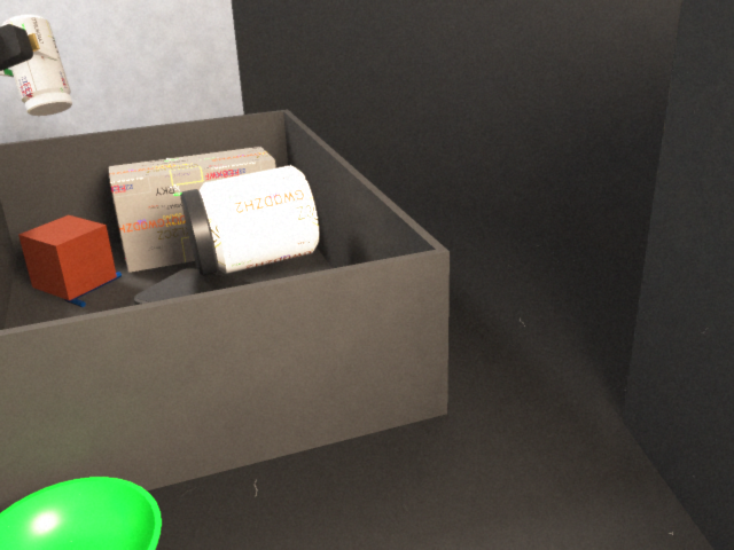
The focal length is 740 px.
How far into the scene is the cube at (68, 257), counting from the camera? Measure in cm.
About 63.8 centimeters

What's the camera's distance to the jar at (41, 72)? Measure in cm.
About 106.2 centimeters

Pick the farther one: point (37, 273) or point (688, 364).
Point (37, 273)

Looking from the camera, how much further away is point (14, 71) than point (61, 308)? Measure in cm.
About 42.5 centimeters

Is point (137, 178) more than 50 centimeters from where the picture was taken?
Yes

Is point (54, 71) at a shallower depth than point (104, 432)?
No

Not the pixel distance, the real one: how far is the cube at (68, 257) from the jar at (41, 72)? Measure in cm.
About 54.9 centimeters

